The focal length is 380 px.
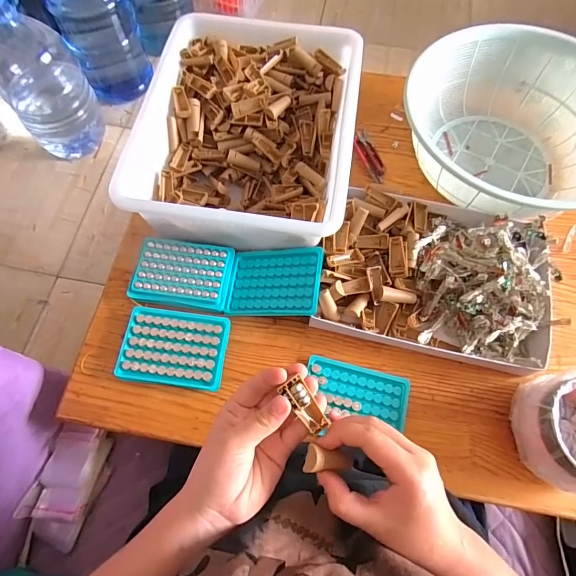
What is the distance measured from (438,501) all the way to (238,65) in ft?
2.020

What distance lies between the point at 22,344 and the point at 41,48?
81.9 cm

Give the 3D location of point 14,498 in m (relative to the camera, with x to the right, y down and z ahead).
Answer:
(-0.346, 0.266, 0.460)

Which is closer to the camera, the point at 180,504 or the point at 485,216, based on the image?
the point at 180,504

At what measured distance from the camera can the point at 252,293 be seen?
0.516m

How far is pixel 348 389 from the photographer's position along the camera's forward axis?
1.573 ft

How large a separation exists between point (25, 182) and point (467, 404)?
4.705ft

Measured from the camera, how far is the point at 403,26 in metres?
1.560

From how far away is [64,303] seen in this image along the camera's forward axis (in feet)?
3.623

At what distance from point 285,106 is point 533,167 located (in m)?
0.412

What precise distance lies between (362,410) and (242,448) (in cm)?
22.8

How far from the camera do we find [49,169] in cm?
127.4

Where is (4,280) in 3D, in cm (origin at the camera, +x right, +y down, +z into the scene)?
(-84.1, -2.2, 110.6)

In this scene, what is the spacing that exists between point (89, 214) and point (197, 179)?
79.6 cm

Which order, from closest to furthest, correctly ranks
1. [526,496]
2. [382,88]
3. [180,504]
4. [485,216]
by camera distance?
1. [180,504]
2. [526,496]
3. [485,216]
4. [382,88]

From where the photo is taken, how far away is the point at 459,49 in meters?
0.612

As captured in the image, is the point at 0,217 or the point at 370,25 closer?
the point at 0,217

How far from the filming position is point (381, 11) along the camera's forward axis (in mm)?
1619

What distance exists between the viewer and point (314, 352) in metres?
0.504

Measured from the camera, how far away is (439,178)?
0.551 metres

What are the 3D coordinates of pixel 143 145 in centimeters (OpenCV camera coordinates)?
(-19.8, -19.4, 52.4)

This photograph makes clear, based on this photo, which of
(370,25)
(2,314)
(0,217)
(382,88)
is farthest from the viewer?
(370,25)

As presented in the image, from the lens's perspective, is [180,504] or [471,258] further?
[471,258]
